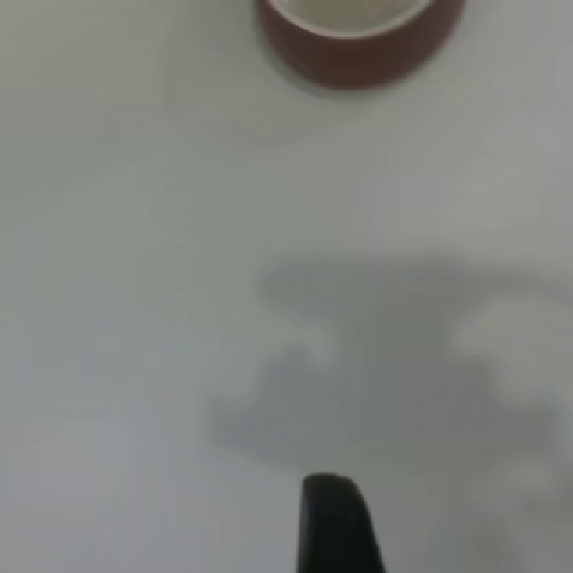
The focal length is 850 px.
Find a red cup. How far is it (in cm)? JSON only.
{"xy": [345, 56], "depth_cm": 40.4}
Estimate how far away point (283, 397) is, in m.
0.428
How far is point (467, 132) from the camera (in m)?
0.395
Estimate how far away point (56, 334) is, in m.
0.456
